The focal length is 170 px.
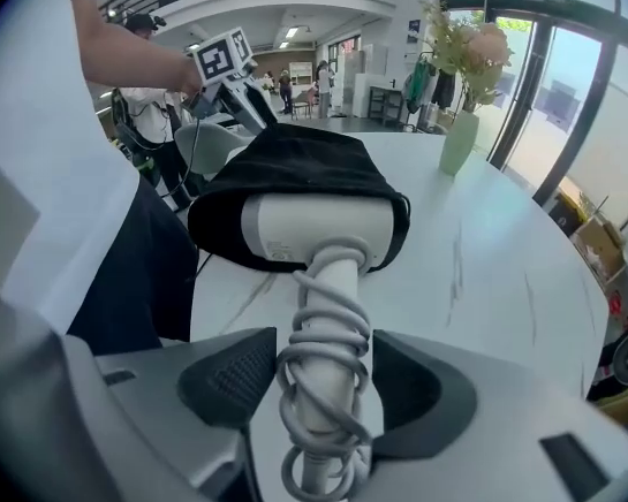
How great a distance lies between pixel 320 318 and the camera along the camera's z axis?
3.57 inches

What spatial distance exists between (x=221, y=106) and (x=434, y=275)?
16.82 inches

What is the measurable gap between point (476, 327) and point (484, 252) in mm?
108

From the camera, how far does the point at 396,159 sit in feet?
1.033

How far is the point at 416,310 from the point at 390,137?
0.463m

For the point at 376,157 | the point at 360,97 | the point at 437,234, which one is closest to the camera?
the point at 437,234

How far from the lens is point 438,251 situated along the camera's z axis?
0.572 feet

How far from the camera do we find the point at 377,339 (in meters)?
0.082

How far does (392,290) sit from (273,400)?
13.5 cm

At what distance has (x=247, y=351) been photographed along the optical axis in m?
0.065

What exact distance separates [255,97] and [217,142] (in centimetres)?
53.1

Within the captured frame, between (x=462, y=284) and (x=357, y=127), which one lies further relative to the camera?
(x=357, y=127)

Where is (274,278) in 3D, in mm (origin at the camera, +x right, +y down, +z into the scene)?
(-38, 26, 167)

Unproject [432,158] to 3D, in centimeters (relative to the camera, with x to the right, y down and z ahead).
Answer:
(27.5, -21.7, 32.4)

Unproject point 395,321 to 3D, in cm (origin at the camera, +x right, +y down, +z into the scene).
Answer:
(6.9, 6.2, 13.5)

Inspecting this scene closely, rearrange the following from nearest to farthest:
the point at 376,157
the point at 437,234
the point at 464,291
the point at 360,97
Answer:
1. the point at 464,291
2. the point at 437,234
3. the point at 376,157
4. the point at 360,97

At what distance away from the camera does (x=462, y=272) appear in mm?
156

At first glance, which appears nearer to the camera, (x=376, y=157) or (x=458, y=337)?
(x=458, y=337)

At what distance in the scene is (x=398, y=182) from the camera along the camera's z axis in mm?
259

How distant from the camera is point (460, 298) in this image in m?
0.139

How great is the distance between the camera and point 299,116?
11.603ft

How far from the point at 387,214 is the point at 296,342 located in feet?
0.342

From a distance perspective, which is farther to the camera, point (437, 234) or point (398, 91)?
point (398, 91)
